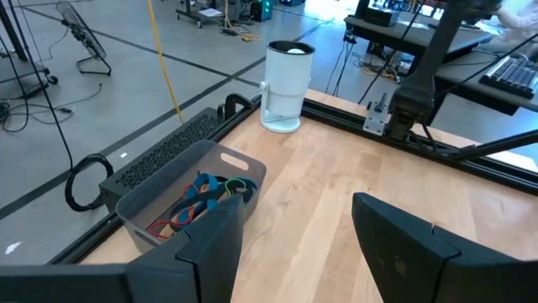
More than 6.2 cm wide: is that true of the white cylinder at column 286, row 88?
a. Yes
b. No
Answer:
a
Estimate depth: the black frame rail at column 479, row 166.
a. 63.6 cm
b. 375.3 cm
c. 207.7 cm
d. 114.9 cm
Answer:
a
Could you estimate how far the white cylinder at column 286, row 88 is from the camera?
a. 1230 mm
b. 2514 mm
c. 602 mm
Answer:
c
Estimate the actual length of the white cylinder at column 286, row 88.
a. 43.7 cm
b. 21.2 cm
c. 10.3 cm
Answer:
b
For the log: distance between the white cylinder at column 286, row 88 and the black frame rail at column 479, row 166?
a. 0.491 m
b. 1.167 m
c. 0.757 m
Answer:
a
